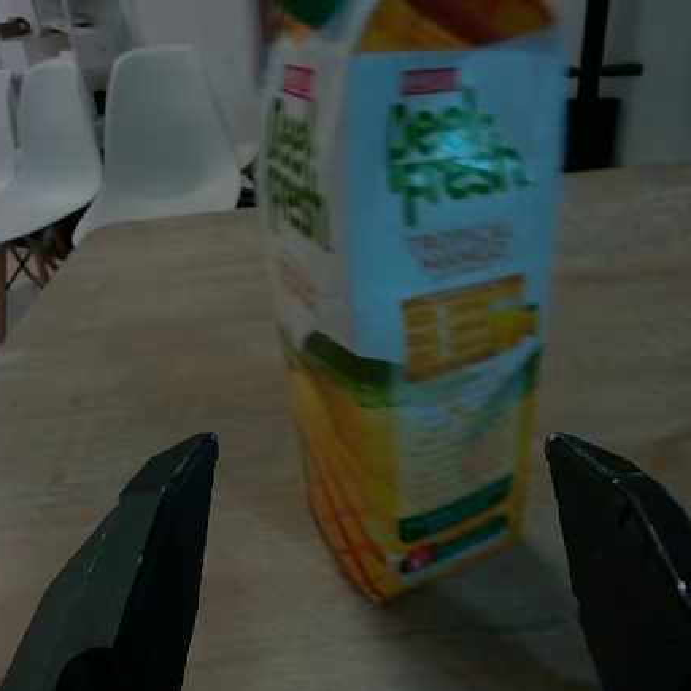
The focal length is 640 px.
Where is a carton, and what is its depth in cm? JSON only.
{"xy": [418, 285], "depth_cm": 17.6}
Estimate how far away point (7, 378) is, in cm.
41.2
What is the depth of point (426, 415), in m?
0.20
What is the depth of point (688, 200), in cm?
56.4
